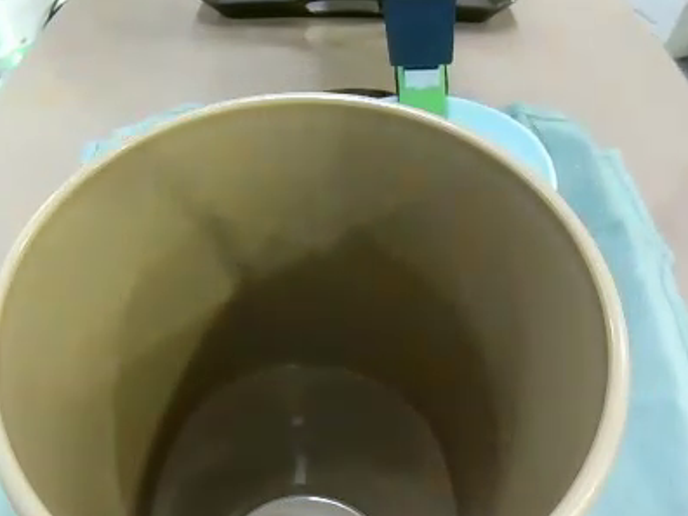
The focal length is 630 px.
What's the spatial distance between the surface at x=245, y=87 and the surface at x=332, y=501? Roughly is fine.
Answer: approximately 0.34m
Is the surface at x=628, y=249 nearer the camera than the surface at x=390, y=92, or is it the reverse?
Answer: the surface at x=628, y=249
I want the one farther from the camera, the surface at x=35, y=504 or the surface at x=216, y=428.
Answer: the surface at x=216, y=428
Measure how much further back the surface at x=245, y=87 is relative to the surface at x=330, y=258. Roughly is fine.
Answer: approximately 0.30m
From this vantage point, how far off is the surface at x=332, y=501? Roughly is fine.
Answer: approximately 0.17m
